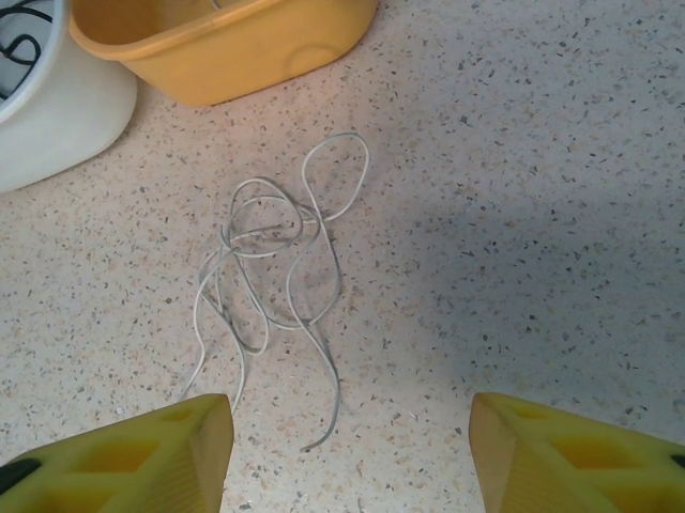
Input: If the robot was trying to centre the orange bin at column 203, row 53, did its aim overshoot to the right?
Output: yes
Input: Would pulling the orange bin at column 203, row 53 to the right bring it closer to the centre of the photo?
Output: yes
